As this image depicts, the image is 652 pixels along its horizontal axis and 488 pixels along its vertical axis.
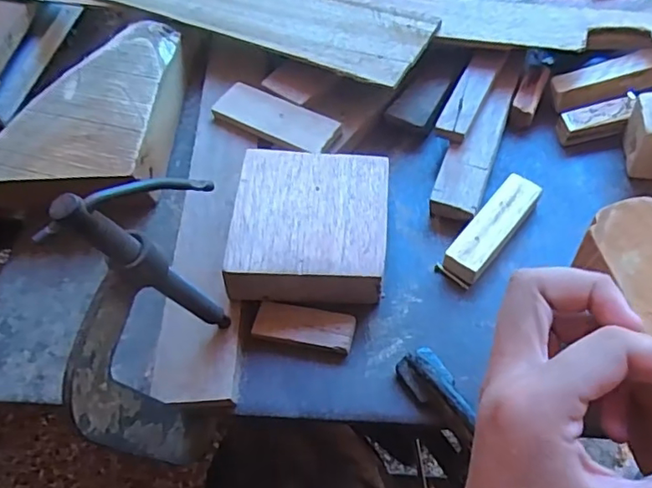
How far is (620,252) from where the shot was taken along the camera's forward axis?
23.6cm

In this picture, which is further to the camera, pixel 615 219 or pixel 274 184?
pixel 274 184

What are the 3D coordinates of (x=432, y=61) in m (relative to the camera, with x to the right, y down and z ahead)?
(0.079, -0.135, 0.416)

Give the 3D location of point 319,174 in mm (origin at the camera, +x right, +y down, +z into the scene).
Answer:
(-4, -43, 348)

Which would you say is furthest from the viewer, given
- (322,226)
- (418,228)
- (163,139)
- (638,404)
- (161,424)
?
(163,139)

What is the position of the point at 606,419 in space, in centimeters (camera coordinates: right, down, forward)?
(12.1, 7.5, 23.8)

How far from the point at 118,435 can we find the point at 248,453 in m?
0.243

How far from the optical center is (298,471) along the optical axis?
0.454 metres

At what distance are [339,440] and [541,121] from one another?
1.012ft

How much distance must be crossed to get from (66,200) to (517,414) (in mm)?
176

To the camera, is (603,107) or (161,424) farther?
(603,107)

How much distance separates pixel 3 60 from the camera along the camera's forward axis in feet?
1.544

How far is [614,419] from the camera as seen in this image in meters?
0.237

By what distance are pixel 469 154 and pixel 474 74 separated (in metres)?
0.063

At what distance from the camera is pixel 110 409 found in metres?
0.246

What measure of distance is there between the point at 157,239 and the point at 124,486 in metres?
0.655

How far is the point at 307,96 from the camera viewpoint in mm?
409

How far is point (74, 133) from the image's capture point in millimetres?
384

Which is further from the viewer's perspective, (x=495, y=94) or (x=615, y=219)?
(x=495, y=94)

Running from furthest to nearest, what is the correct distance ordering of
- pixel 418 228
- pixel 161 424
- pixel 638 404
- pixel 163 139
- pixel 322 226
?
1. pixel 163 139
2. pixel 418 228
3. pixel 322 226
4. pixel 161 424
5. pixel 638 404

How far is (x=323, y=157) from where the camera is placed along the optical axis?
0.354 m

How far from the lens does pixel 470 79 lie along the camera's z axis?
1.268ft
